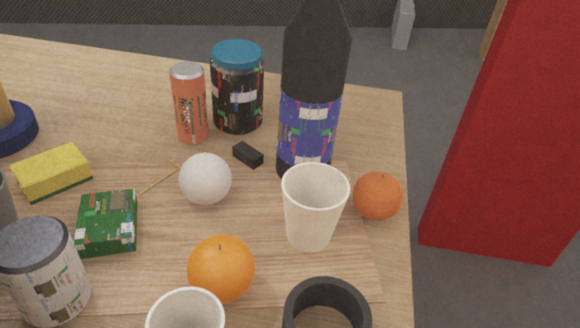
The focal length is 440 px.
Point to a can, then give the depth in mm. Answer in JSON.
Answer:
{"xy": [43, 271], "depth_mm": 425}

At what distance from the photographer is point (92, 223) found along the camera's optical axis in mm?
560

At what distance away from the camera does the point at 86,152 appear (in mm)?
710

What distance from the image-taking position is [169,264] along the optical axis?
1.825 feet

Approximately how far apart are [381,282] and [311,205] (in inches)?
5.46

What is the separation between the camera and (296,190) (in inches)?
23.18

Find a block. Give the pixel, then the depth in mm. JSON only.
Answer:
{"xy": [247, 155], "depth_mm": 697}

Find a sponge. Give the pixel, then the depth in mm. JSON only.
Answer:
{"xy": [51, 172], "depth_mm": 615}

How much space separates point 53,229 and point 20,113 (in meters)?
0.37

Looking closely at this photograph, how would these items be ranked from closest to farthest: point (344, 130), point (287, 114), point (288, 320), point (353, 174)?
point (288, 320) < point (287, 114) < point (353, 174) < point (344, 130)

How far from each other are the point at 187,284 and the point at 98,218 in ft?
0.49

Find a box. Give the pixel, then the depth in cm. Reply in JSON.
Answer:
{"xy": [107, 223], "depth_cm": 56.1}

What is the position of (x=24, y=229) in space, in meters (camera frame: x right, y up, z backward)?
(-0.272, -0.067, -0.447)

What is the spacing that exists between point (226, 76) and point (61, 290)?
38.3cm

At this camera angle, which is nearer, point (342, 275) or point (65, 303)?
point (65, 303)

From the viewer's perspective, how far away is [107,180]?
0.66 m

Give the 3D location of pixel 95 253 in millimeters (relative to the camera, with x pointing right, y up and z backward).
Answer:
(-246, -113, -552)

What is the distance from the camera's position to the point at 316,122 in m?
0.60

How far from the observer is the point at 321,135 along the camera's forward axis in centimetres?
61.5

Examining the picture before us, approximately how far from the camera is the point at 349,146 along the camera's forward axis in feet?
2.52

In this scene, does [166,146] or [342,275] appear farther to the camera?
[166,146]
